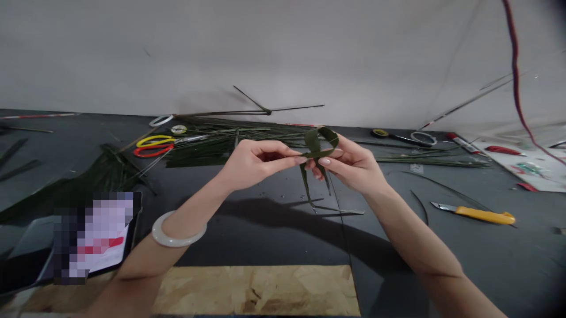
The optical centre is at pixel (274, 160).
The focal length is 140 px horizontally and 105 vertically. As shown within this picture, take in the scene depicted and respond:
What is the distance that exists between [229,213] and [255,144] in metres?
0.241

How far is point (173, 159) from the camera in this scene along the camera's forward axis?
0.402m

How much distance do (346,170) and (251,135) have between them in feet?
1.216

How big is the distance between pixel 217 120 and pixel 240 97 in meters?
0.142

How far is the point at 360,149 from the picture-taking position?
17.0cm

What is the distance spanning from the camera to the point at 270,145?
16.8cm

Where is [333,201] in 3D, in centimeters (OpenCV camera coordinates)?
(14.5, 13.4, 34.3)

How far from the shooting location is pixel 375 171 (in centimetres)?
17.2

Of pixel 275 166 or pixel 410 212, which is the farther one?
pixel 410 212

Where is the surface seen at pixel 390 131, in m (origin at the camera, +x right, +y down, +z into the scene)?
(0.481, -0.161, 0.580)

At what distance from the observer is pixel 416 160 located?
0.467 m

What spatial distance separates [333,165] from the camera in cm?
16.8

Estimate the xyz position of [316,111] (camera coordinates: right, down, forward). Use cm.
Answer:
(15.6, -24.1, 52.0)

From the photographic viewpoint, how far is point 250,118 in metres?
0.537

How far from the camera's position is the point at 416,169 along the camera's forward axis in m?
0.445

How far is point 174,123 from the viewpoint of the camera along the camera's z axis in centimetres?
53.9

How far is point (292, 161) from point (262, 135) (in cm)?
34.0

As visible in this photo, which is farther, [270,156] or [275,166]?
[270,156]

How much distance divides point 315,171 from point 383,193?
0.092 meters

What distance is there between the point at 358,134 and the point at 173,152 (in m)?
0.657
